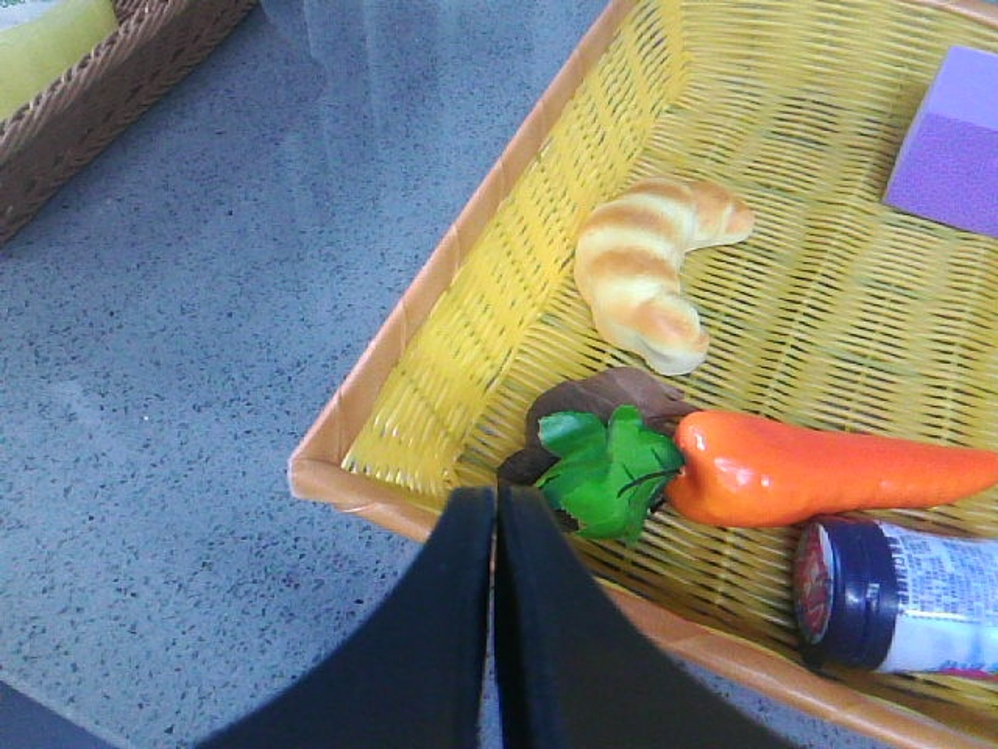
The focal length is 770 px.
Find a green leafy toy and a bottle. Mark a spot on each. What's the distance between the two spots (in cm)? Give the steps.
Green leafy toy: pixel (612, 472), depth ≈ 24.3 cm
Bottle: pixel (889, 596), depth ≈ 23.8 cm
Difference across the image ≈ 9.2 cm
Depth difference = 24.3 - 23.8 = 0.5 cm
Total distance = sqrt(difference across the image^2 + depth difference^2) = sqrt(9.2^2 + 0.5^2) = 9.2 cm
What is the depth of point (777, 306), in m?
0.367
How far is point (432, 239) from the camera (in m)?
0.399
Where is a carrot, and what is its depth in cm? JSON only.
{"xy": [757, 472], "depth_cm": 26.2}
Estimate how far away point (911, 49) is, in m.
0.425
